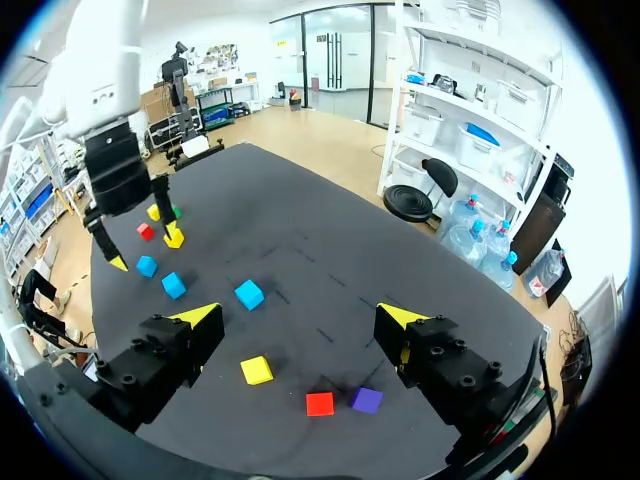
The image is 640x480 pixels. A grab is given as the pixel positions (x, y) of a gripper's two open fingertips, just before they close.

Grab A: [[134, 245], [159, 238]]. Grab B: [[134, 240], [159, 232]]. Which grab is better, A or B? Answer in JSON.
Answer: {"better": "B", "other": "slips"}

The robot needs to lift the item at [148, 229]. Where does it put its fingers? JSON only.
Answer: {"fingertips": [[137, 245], [155, 224]]}

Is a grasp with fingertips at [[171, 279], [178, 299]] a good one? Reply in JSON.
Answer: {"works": true}

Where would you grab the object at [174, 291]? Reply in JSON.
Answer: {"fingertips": [[169, 301], [184, 276]]}

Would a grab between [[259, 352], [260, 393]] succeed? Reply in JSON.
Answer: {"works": true}

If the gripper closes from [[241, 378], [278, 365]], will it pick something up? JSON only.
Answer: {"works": true}

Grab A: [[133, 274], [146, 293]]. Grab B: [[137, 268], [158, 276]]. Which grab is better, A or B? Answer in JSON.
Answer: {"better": "B", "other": "misses"}

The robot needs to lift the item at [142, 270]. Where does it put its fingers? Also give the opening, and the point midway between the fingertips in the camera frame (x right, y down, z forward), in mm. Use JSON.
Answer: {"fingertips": [[140, 279], [159, 260]], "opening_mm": 61, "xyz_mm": [-318, 75, 342]}

